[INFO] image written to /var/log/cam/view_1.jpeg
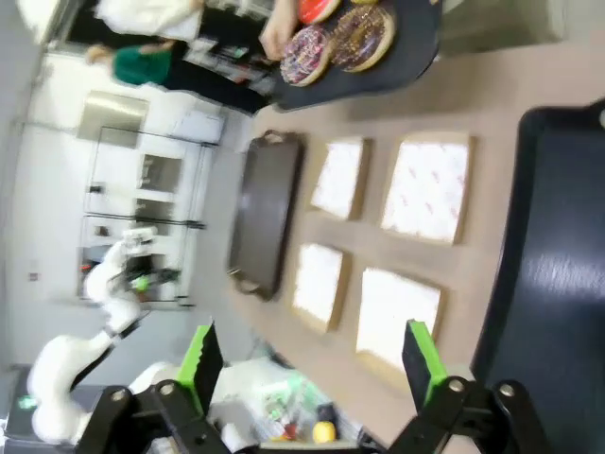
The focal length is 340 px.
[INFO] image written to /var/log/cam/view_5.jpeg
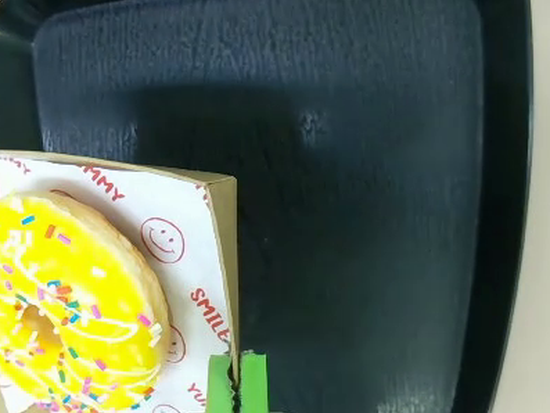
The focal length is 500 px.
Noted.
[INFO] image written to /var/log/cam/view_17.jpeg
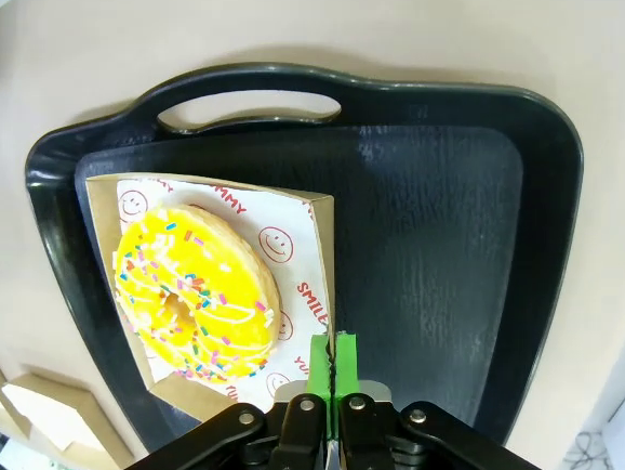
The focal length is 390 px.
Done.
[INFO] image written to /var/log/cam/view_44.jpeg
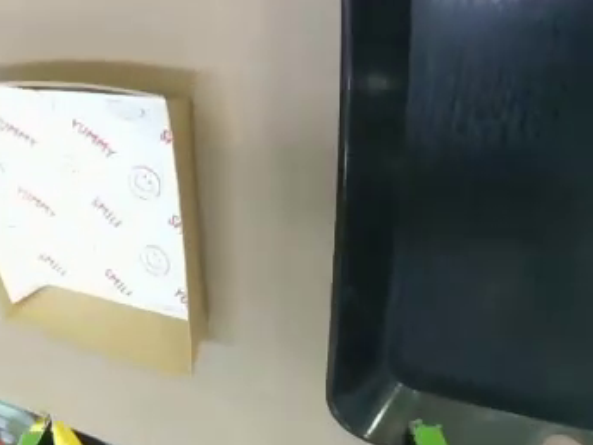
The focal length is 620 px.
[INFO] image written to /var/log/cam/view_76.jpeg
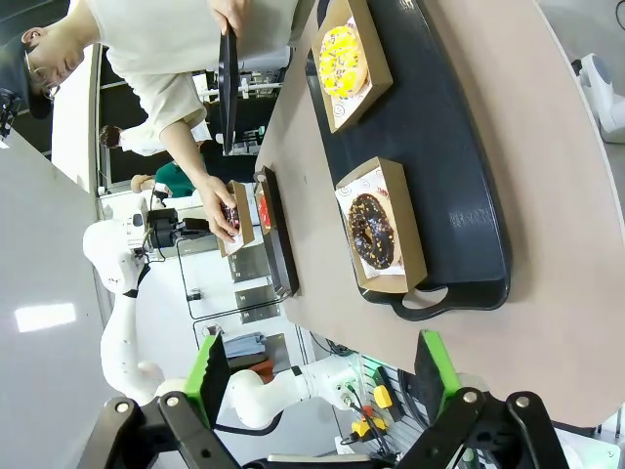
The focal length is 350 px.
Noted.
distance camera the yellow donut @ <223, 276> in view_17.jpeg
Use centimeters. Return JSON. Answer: {"result_cm": 14}
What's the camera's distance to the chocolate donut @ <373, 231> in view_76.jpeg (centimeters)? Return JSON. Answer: {"result_cm": 40}
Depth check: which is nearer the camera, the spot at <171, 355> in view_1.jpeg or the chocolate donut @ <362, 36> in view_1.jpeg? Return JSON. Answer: {"result": "chocolate donut @ <362, 36> in view_1.jpeg"}
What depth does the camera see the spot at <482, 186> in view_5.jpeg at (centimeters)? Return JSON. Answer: {"result_cm": 25}
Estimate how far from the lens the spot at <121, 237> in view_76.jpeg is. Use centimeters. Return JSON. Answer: {"result_cm": 72}
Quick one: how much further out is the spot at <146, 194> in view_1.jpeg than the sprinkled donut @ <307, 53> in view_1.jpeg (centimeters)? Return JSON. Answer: {"result_cm": 331}
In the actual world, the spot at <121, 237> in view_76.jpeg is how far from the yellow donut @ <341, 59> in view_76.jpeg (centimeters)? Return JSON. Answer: {"result_cm": 61}
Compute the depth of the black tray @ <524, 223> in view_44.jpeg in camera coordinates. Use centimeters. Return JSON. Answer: {"result_cm": 23}
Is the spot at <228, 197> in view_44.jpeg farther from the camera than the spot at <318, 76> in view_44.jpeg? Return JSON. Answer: {"result": true}
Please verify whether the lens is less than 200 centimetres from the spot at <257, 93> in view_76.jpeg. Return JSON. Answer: {"result": false}
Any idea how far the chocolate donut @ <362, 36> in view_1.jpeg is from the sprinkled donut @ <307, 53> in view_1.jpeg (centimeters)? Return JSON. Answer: {"result_cm": 12}
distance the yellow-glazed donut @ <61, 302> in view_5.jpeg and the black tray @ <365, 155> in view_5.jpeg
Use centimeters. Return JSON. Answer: {"result_cm": 17}
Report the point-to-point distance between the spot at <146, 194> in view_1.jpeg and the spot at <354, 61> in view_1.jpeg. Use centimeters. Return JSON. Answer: {"result_cm": 391}
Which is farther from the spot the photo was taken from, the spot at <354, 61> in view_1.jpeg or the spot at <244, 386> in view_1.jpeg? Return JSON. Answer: {"result": "spot at <244, 386> in view_1.jpeg"}
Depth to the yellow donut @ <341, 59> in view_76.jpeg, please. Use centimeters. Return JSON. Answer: {"result_cm": 37}
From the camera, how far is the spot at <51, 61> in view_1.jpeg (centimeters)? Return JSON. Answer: {"result_cm": 273}
